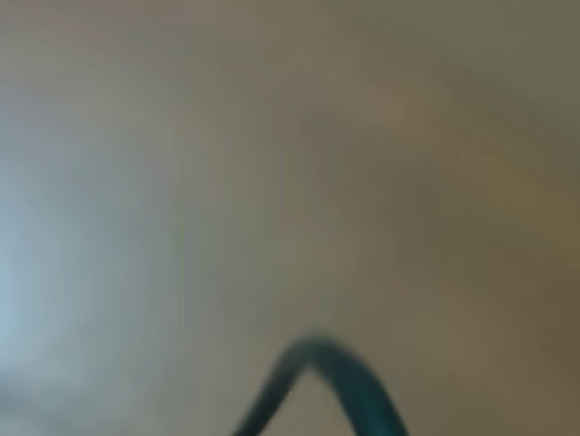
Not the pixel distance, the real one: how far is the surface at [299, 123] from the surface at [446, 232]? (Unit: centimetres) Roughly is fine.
13 centimetres
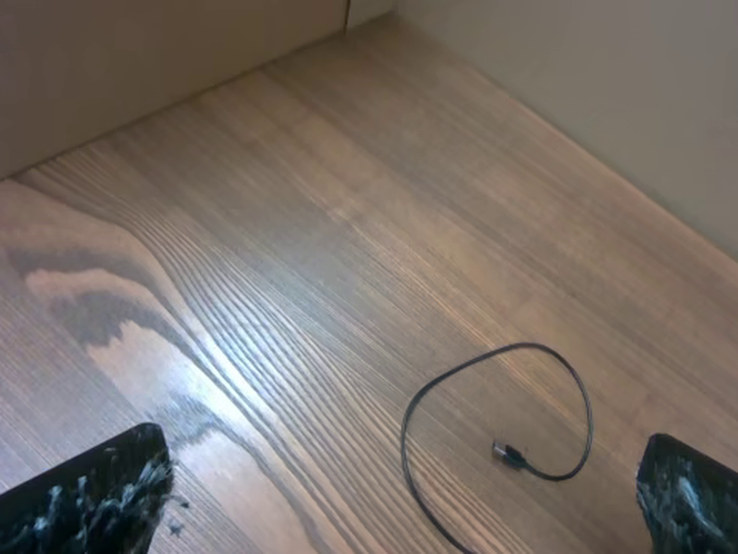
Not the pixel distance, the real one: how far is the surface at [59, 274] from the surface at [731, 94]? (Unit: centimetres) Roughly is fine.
75 centimetres
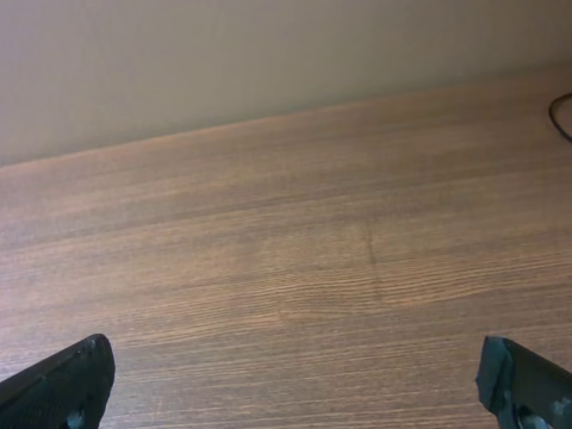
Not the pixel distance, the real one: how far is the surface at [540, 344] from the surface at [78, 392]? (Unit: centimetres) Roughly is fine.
25 centimetres
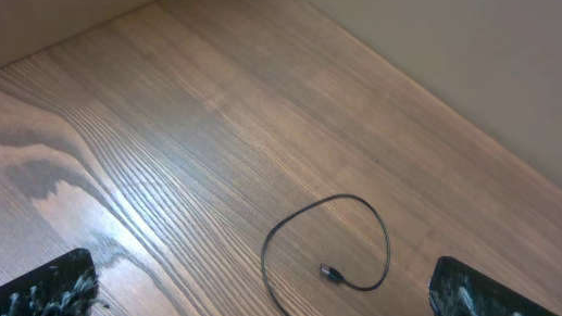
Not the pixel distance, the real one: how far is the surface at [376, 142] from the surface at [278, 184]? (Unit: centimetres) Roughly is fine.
20 centimetres
